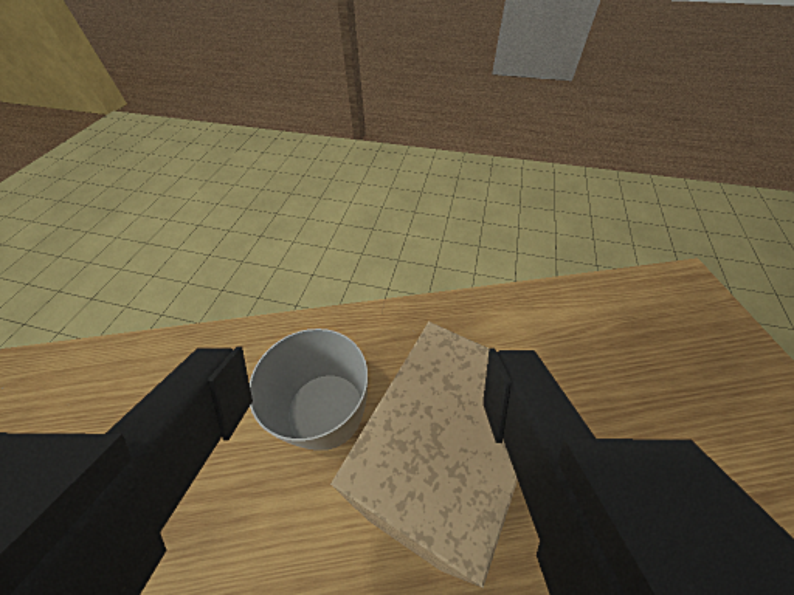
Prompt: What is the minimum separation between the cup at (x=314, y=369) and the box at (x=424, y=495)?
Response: 1 inch

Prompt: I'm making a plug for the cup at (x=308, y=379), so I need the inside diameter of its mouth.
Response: 3 inches

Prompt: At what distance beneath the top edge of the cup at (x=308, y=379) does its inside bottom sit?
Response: 2 inches

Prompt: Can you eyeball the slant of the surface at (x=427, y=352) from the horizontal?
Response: 0°

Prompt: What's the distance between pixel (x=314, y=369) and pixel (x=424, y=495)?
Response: 7 inches

